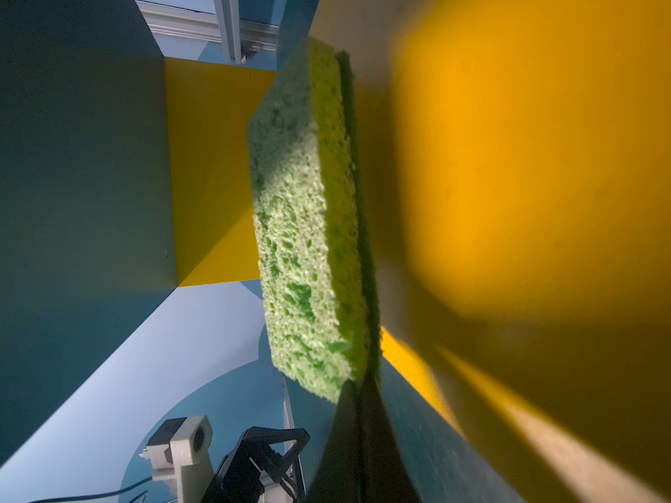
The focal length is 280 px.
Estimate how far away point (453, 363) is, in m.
0.091
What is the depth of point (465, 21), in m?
0.068
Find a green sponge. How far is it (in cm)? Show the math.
Position in the image: (322, 314)
Endpoints: (290, 55), (332, 400)
Apparent size = √((332 - 290)² + (400 - 55)²) = 348 px
Real size ≈ 11.5 cm
Distance = focal length · real size / apparent size = 280 · 11.5 / 348 = 9.3 cm
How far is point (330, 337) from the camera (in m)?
0.094
